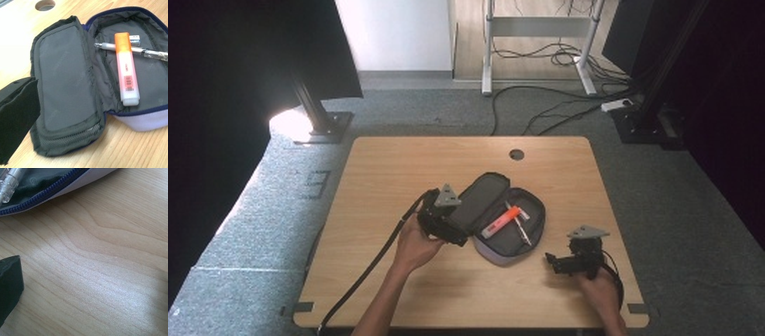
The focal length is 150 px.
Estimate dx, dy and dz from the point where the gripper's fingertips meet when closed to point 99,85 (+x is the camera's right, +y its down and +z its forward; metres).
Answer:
(-0.002, 0.001, 0.112)

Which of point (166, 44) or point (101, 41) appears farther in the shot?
point (101, 41)

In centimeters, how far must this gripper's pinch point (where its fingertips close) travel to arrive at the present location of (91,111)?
9.0

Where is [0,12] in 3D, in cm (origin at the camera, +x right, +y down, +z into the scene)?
(-19.4, -16.9, 38.4)

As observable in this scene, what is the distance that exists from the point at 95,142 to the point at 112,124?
0.03m

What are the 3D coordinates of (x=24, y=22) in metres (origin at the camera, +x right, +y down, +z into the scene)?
(-0.130, -0.137, 0.355)

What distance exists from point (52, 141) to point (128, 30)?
23.2 cm

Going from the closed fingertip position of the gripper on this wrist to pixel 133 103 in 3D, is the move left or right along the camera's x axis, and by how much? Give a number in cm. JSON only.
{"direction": "right", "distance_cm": 4.0}

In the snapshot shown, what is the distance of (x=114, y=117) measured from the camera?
0.21 metres

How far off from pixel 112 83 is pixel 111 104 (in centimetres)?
3.9

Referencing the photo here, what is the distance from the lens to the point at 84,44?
241 millimetres

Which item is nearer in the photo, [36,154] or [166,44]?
[36,154]

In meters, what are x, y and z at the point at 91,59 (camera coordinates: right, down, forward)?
(0.014, -0.038, 0.243)

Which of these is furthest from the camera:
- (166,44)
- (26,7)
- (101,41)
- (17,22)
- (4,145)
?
(26,7)

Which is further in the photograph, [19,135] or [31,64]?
[31,64]

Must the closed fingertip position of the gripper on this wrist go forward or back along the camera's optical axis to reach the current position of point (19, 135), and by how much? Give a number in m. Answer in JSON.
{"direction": "back", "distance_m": 0.033}

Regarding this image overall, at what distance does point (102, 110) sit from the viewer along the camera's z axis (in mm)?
191

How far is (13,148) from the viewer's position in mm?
72

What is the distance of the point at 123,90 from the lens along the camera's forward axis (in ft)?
0.66

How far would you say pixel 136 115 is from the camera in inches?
7.02

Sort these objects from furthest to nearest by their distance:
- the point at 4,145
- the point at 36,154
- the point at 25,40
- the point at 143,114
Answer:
the point at 25,40 > the point at 36,154 > the point at 143,114 > the point at 4,145

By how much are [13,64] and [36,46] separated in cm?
5.5

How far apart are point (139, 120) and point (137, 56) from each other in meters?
0.12

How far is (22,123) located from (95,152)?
144mm

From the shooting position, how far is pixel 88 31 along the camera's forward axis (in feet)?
0.91

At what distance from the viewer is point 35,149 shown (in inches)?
7.86

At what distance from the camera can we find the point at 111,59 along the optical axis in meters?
0.26
